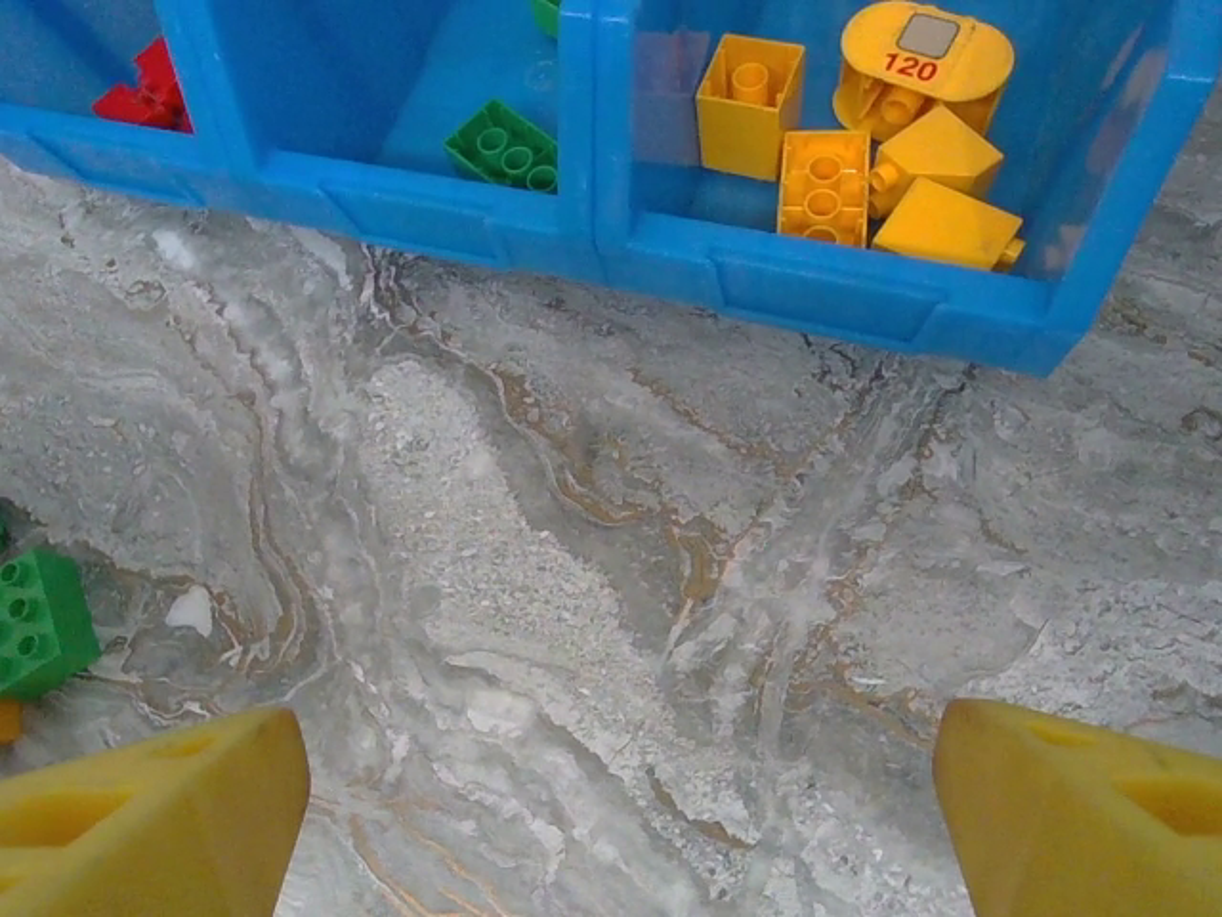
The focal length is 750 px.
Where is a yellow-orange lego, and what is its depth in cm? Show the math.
Position in the image: (749, 96)
Edge pixels: (698, 98), (798, 115)
Size in the image = sqrt((798 - 698)^2 + (115 - 98)^2) = 101 px
Actual size: about 4.0 cm
Depth = focal length * actual size / size in the image = 750 * 4.0 / 101 = 29.7 cm
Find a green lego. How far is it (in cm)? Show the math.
Position in the image: (48, 644)
Edge pixels: (50, 553), (50, 690)
Size in the image = 690 - 553 = 137 px
Actual size: about 5.3 cm
Depth = focal length * actual size / size in the image = 750 * 5.3 / 137 = 29.0 cm
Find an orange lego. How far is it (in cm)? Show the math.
Position in the image: (825, 167)
Edge pixels: (781, 184), (867, 189)
Size in the image = sqrt((867 - 781)^2 + (189 - 184)^2) = 86 px
Actual size: about 3.1 cm
Depth = focal length * actual size / size in the image = 750 * 3.1 / 86 = 27.0 cm
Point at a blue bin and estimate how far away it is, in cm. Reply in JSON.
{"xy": [325, 104], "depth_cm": 30.6}
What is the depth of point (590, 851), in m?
0.239
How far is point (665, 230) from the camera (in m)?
0.244
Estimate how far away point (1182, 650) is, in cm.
22.9
